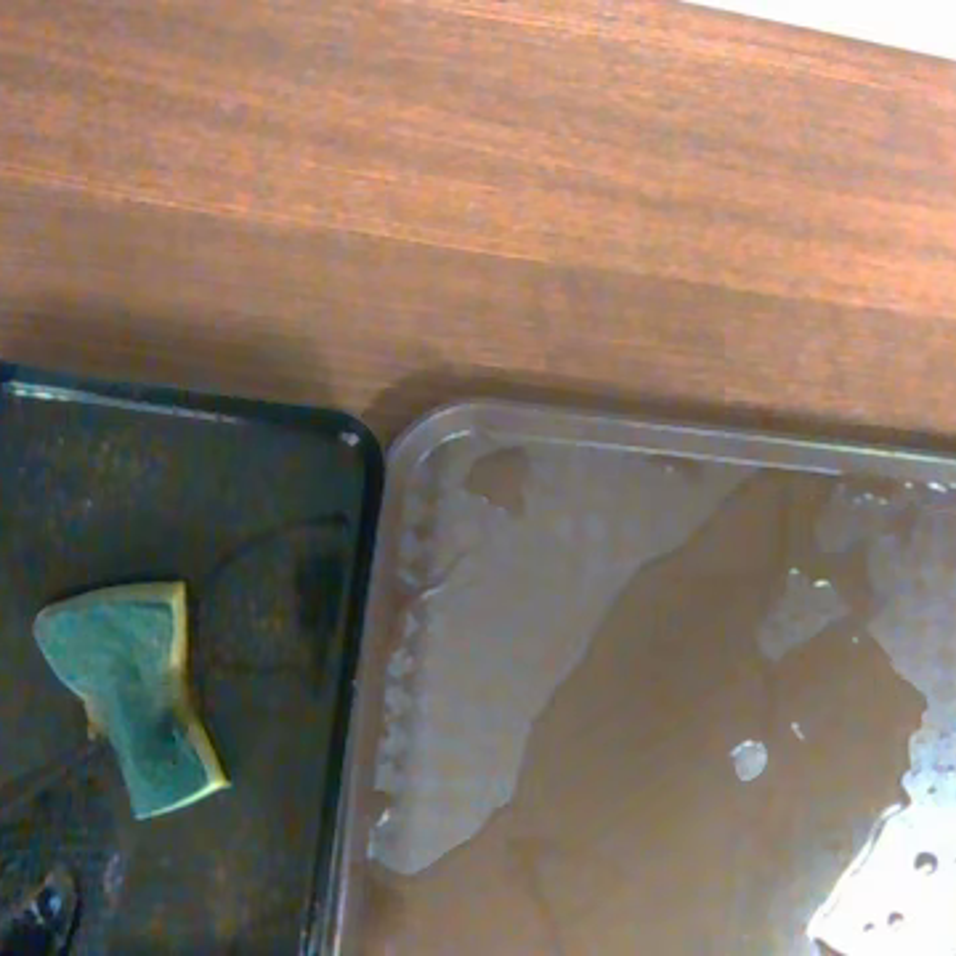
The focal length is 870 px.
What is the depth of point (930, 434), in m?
0.464
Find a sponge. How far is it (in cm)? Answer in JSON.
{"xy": [115, 633], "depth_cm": 35.1}
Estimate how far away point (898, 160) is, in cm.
46.8
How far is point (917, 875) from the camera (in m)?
0.448
